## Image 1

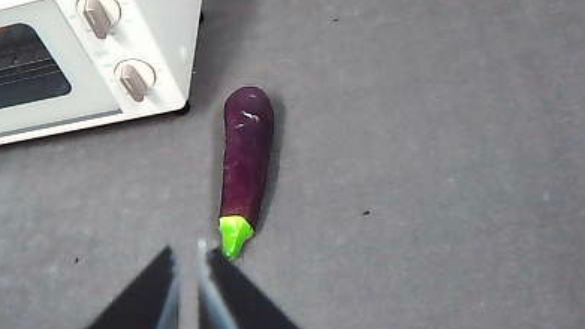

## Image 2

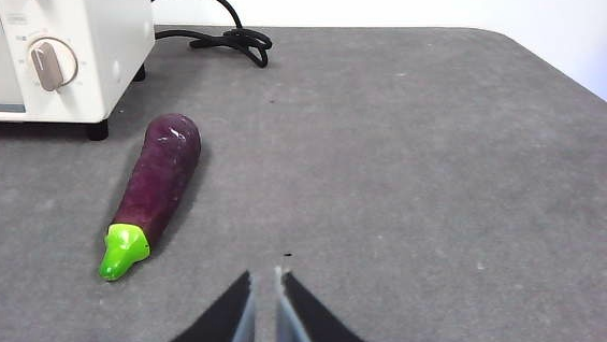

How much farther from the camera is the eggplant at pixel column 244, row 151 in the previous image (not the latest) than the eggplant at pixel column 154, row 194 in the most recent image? 9.3 inches
